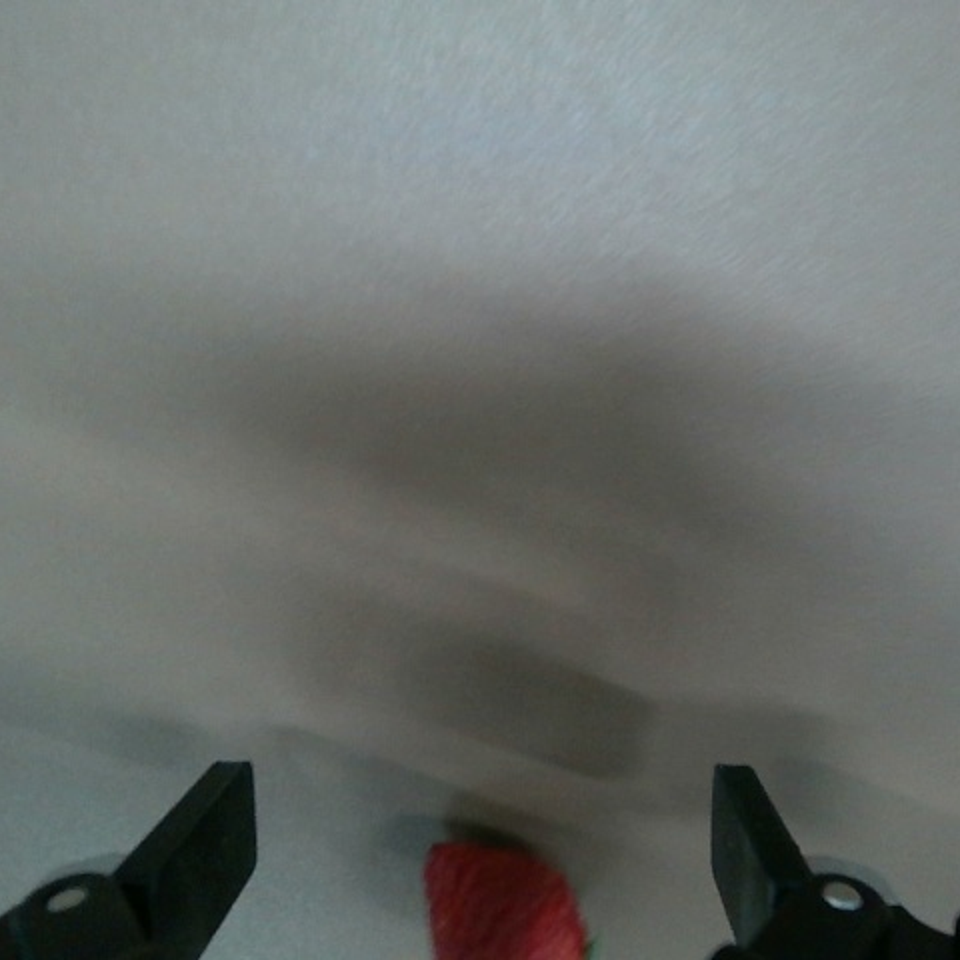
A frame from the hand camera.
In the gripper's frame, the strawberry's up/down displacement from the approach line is 0.9 inches down.
